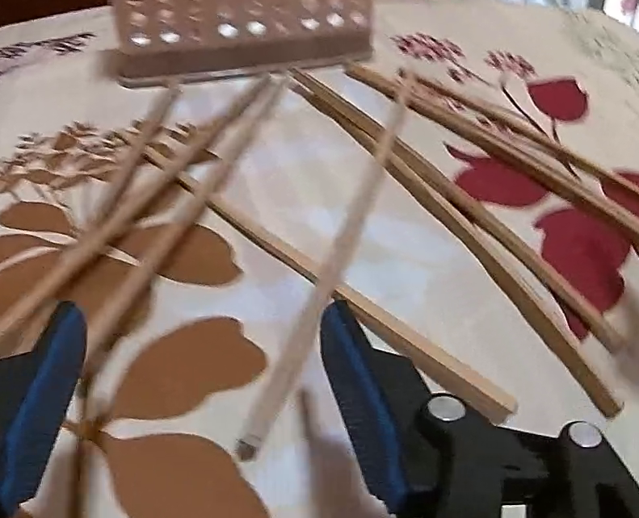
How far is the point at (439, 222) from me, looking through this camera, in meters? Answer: In camera coordinates, the point at (439, 222) has a depth of 0.22 m.
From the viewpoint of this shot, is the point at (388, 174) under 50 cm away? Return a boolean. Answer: true
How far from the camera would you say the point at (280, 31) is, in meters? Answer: Relative to the camera, the point at (280, 31) sits at a depth of 0.30 m.
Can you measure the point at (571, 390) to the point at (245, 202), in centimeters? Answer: Taking depth into account, the point at (571, 390) and the point at (245, 202) are 16 cm apart.
